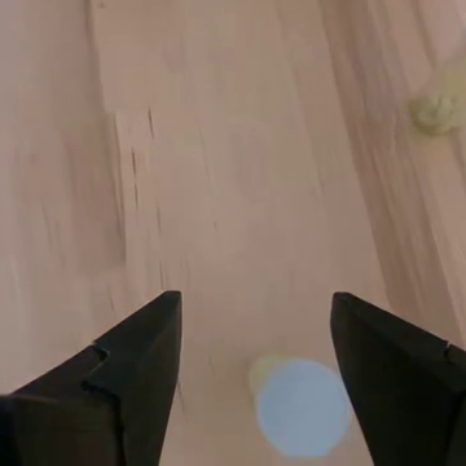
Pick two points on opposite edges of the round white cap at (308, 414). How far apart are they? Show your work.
Actual size ≈ 2.6 cm
Edge pixels: (269, 375), (337, 442)
Size in the image = √((337 − 269)² + (442 − 375)²) = 95 px
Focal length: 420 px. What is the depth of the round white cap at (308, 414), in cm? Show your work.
Distance from the camera = focal length × actual size ÷ size in the image = 420 × 2.6 ÷ 95 = 11.5 cm
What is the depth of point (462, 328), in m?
0.184
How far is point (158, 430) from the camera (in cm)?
8.2
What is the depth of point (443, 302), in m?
0.187
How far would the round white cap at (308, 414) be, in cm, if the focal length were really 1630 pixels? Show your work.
Distance from the camera = focal length × actual size ÷ size in the image = 1630 × 2.6 ÷ 95 = 44.6 cm
